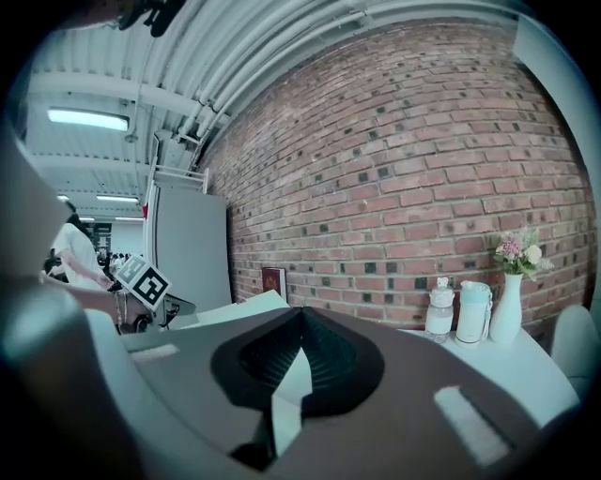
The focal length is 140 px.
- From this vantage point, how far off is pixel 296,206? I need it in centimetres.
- 69.3 cm
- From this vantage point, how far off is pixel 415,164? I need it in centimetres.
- 38.4 cm
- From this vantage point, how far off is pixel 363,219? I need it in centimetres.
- 50.5 cm
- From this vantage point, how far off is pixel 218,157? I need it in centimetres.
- 135.8 cm
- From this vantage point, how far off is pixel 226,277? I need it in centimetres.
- 97.2 cm
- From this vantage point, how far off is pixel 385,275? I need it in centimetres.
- 45.7 cm
